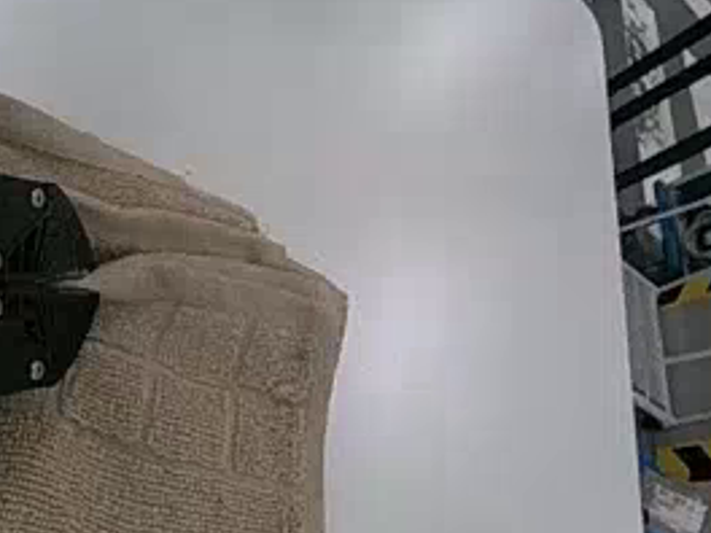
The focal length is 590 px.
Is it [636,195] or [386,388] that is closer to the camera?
[386,388]

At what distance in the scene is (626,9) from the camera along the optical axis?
3827mm

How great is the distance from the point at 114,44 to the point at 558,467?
0.342 metres

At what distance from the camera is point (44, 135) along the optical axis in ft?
0.694

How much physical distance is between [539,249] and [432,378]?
17.2 centimetres

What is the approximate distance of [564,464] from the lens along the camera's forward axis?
36.8 cm

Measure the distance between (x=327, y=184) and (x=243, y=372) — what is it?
0.133 metres

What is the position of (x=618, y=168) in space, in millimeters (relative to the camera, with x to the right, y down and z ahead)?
(1177, -443, 2794)

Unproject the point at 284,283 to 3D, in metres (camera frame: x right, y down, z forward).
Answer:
(-0.032, 0.008, 0.257)

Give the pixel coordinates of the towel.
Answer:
[211,391]

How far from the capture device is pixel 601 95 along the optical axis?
64.8 centimetres

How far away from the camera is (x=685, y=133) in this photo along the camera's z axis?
3.547 metres

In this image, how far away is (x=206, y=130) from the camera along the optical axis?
0.942ft

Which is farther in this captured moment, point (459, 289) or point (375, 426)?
point (459, 289)

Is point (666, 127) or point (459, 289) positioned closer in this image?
point (459, 289)

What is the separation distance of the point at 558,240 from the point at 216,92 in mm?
293

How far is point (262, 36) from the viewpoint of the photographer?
1.122ft

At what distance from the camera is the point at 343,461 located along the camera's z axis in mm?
265
